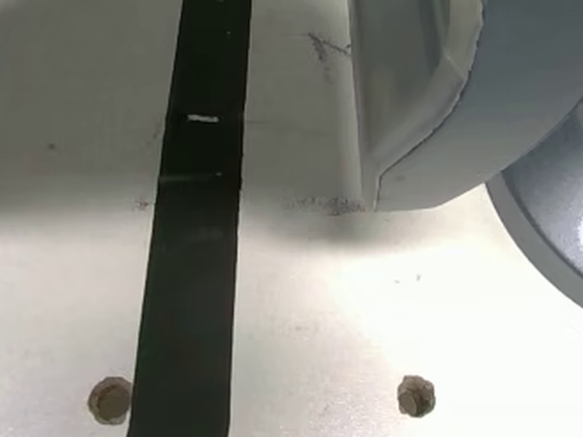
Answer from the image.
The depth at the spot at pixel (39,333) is 15.6 centimetres.
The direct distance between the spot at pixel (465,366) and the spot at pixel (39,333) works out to 9.3 centimetres.
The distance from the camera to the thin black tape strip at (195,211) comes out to 17.2 centimetres.
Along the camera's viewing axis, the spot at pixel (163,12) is 19.9 centimetres out.
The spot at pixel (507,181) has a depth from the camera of 17.3 centimetres.
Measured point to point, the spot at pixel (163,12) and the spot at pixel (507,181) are 10.8 centimetres apart.
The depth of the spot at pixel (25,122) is 17.9 centimetres.
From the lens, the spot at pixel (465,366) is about 16.0 centimetres away.
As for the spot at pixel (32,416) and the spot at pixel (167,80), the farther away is the spot at pixel (167,80).
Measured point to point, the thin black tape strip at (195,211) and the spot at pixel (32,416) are 5.5 centimetres apart.
